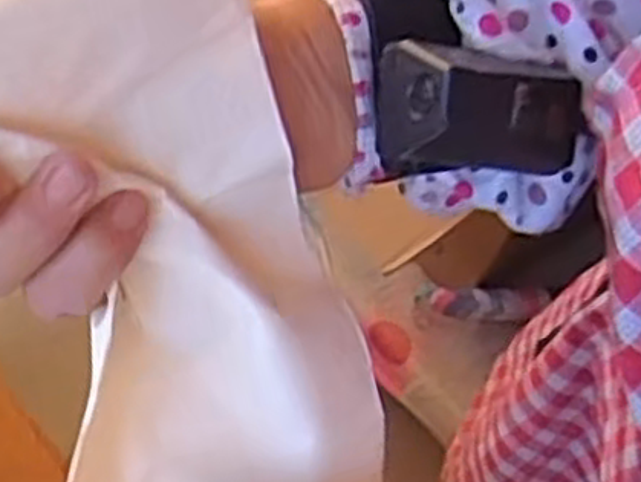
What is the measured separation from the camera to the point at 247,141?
0.995 feet

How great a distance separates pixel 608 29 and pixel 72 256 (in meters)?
0.193

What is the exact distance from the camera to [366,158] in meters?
0.339

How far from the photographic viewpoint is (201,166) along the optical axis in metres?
0.301

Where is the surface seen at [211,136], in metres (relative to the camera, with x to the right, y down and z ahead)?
(-0.032, -0.030, 0.299)

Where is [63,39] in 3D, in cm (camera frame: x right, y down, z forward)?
(-6.6, -5.2, 26.6)

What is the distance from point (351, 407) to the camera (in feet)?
1.073

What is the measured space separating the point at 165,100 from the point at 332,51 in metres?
0.063

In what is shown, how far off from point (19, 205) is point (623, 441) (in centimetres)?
30.5

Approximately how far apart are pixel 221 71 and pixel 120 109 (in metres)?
0.030

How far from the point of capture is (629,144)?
30.2 centimetres

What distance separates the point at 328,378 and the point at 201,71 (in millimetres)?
102

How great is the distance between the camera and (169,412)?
32.5 centimetres

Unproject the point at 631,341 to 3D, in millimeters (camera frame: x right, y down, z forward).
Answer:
(92, 31, 320)

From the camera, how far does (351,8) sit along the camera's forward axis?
13.13 inches

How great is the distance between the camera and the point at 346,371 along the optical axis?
326mm

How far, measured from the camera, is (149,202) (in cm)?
29.3

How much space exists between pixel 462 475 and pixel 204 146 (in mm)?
436
